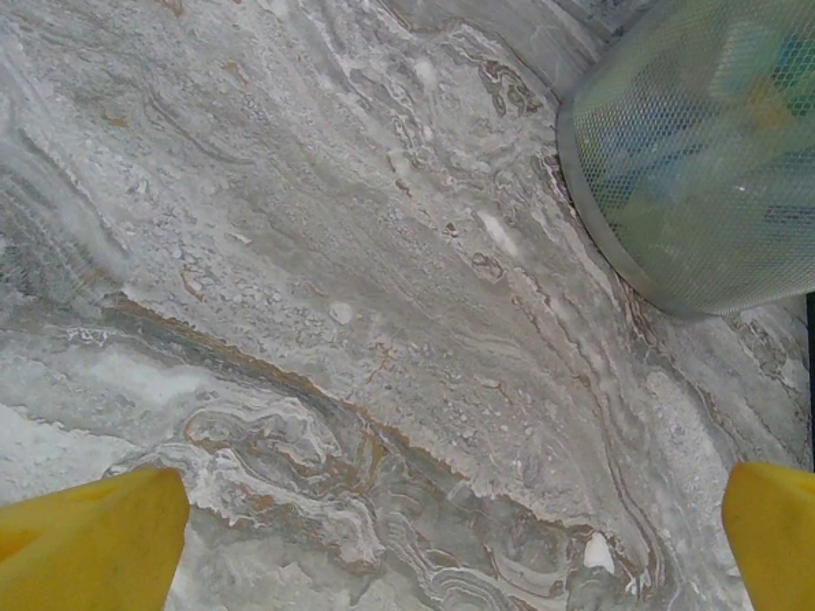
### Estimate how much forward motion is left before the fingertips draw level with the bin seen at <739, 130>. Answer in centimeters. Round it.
roughly 21 cm

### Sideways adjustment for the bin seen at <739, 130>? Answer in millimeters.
right 145 mm

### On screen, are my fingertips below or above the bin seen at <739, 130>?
below

